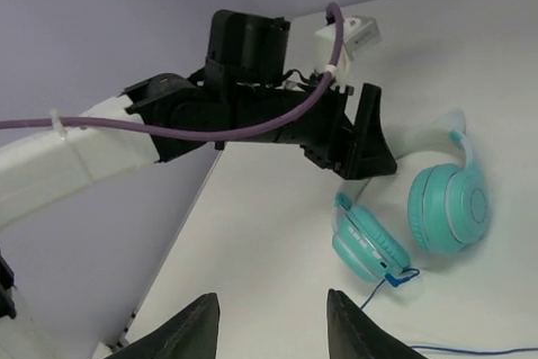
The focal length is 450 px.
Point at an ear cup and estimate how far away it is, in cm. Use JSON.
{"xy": [367, 222], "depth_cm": 43.7}
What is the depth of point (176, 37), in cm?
79.3
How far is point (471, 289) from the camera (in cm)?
42.2
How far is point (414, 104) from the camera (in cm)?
56.7
